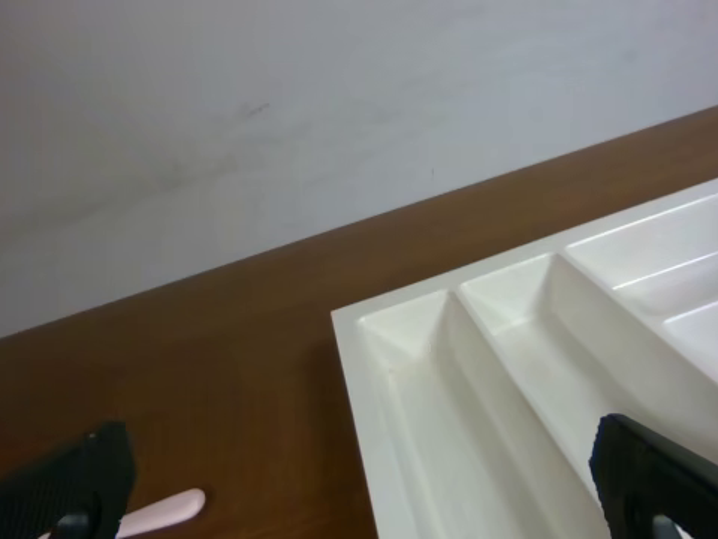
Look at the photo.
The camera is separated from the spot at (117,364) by 49.0 centimeters.
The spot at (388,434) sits 26.0 centimeters from the camera.
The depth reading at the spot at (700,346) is 27.8 centimeters.
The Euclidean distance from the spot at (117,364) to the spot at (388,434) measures 34.6 centimeters.
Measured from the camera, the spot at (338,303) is 47.0 centimeters away.
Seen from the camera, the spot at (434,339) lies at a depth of 36.3 centimeters.
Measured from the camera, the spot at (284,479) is 31.0 centimeters away.
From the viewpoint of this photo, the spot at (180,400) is 41.0 centimeters away.
